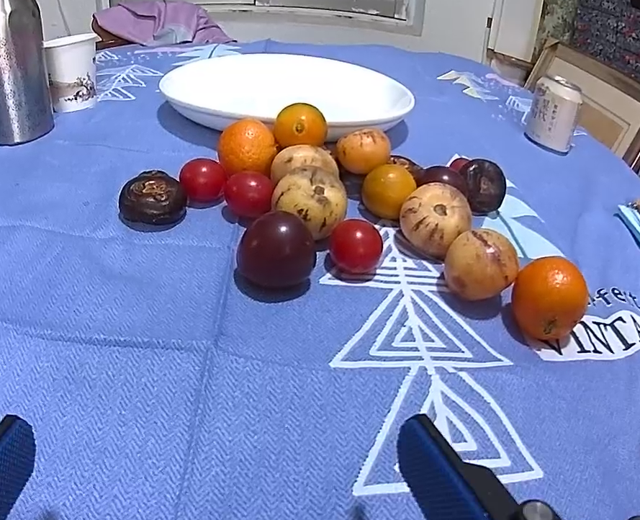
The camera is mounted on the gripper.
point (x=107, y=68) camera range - 560 millimeters
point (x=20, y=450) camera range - 80 millimeters
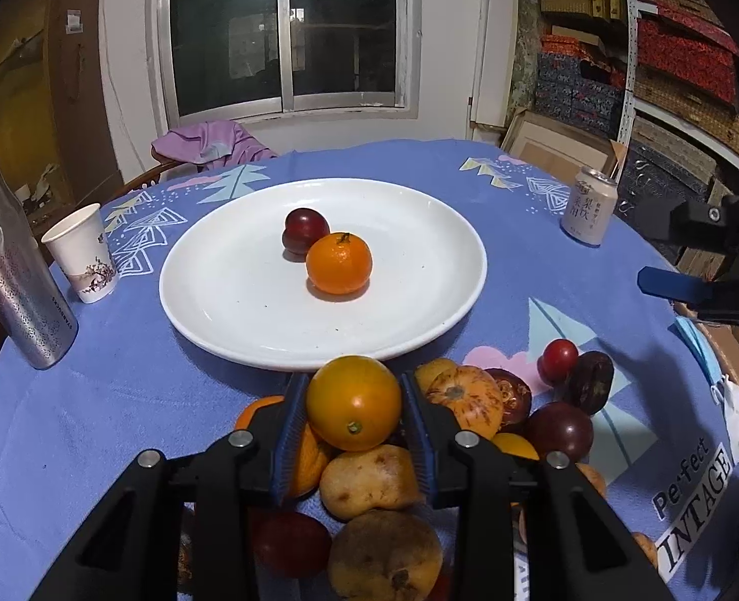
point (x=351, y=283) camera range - 208 millimeters
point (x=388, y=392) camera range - 108 millimeters
